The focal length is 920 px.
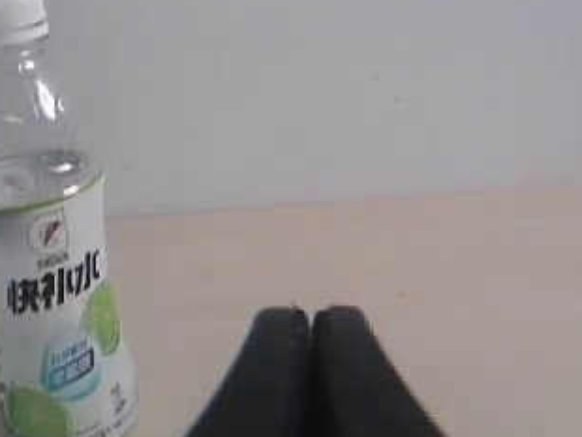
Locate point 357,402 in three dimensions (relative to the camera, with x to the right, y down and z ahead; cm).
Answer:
(0.6, 1.7, 9.1)

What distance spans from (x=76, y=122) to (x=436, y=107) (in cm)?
27.1

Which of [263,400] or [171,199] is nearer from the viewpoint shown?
[263,400]

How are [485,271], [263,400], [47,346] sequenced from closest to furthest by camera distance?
[263,400] < [47,346] < [485,271]

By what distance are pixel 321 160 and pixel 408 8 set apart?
13.6 centimetres

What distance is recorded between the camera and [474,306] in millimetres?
578

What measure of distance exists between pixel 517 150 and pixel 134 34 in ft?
0.996

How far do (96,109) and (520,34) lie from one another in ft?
1.042

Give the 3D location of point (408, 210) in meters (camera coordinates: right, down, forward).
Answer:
(0.090, -0.006, 0.708)

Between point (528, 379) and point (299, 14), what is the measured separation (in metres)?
0.300

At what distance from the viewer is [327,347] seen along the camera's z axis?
0.104m

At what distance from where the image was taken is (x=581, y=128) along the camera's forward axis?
70.2 centimetres

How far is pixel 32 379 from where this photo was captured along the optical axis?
45.6 centimetres

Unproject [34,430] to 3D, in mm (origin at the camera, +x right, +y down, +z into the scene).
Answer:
(-124, 101, 465)

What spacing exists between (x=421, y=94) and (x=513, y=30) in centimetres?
8.1

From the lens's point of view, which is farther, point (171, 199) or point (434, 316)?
point (171, 199)

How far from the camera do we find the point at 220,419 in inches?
3.43

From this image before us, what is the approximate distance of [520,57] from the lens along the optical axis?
2.206 feet

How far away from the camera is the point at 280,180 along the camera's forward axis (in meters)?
0.720

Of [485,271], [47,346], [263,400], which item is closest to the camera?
[263,400]

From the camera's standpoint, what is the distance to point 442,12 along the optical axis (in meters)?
0.655

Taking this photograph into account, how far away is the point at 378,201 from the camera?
724 mm

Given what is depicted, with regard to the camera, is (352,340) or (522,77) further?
(522,77)
